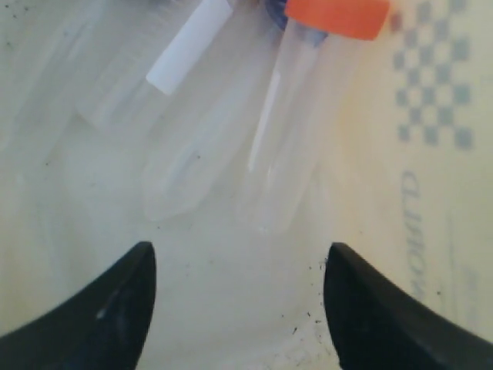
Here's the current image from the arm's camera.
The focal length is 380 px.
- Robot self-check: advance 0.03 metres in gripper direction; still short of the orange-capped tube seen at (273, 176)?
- Yes
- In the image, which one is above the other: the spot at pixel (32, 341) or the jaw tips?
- The jaw tips
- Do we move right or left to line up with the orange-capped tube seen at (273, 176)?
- Right
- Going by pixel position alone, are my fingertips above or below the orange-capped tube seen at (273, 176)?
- Below
